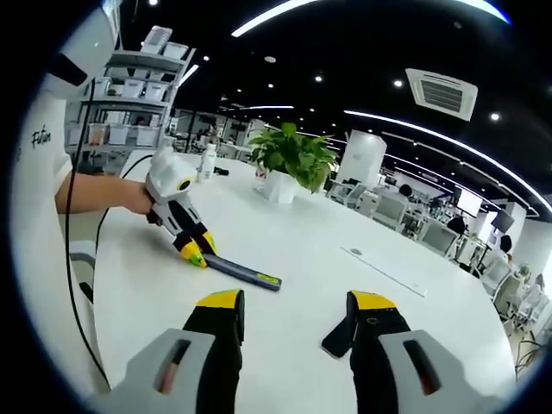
checking depth order, the spot at <197, 287> or the spot at <229, 160> nearer the camera? The spot at <197, 287>.
How far off is the spot at <225, 108> from whoever took this picture? 509.1 centimeters.
How far away from the viewer does the spot at <174, 87> sit? 140.2 centimeters.
